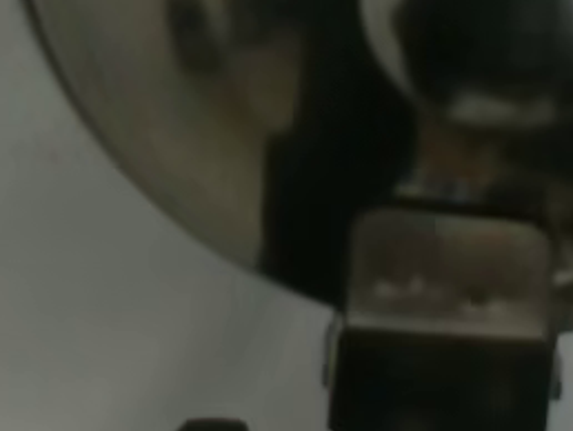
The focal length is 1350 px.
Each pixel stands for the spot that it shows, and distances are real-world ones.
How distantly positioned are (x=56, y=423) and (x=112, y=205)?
4.0 cm

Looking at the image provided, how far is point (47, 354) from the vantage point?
0.721 ft

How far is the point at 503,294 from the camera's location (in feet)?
0.361

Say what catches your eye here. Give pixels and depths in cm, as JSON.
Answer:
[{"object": "loop handle", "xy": [436, 356], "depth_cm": 11.0}]

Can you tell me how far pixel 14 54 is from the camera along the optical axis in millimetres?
199

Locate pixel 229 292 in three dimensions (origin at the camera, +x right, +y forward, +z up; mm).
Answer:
(-9, 211, -12)

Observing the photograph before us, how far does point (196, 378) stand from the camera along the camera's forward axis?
0.218m

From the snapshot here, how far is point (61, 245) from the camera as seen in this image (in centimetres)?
21.1

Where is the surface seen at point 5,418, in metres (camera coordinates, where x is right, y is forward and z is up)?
(-0.044, 0.226, -0.032)

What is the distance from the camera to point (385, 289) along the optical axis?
0.111 metres

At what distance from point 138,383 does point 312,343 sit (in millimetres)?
29

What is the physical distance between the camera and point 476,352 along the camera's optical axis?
110 mm

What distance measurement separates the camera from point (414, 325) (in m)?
0.110
